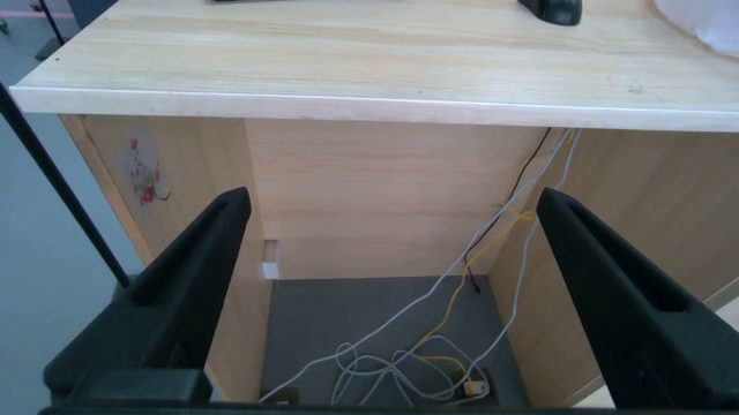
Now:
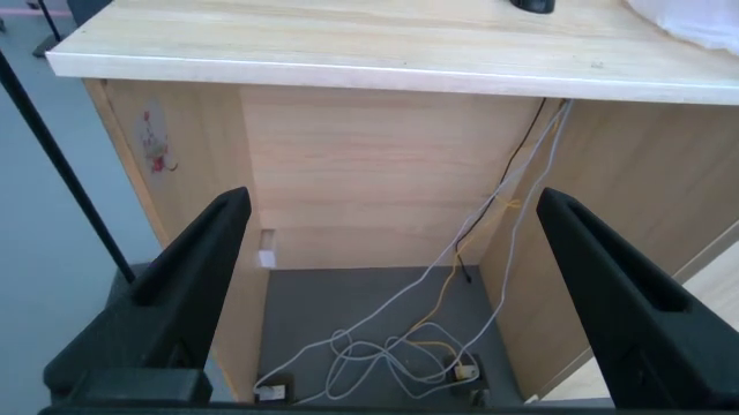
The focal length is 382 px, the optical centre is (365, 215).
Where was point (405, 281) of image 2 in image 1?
[414, 293]
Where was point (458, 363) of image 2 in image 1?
[468, 379]
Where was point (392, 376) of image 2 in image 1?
[399, 392]
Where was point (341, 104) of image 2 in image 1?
hidden
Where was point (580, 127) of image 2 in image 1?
[598, 137]
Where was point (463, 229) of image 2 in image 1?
[472, 239]
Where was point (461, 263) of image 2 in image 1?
[469, 273]
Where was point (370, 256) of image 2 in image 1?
[376, 266]
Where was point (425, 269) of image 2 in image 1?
[435, 280]
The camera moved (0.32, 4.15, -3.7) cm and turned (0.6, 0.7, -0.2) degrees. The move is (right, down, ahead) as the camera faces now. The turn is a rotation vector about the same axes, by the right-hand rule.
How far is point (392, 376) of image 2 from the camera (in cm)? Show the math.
In image 1: (399, 392)
Lens distortion: small
With the camera's turn undone = (399, 392) rotated by (-0.6, -0.7, 0.2) degrees = (394, 397)
Shift in y = 397 − 376 = 21 px
Pixels from centre = 397 − 215 = 182 px
Depth = (focal length × move down − pixels from centre × move ahead) / shift = (382 × 4.15 − 182 × (-3.7)) / 21 = (1585.3 − (-673.4)) / 21 = 2258.7 / 21 = 107.6 cm
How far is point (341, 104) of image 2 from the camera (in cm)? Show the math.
In image 1: hidden, so can't triangulate
Depth by eye ≈ 84.6 cm
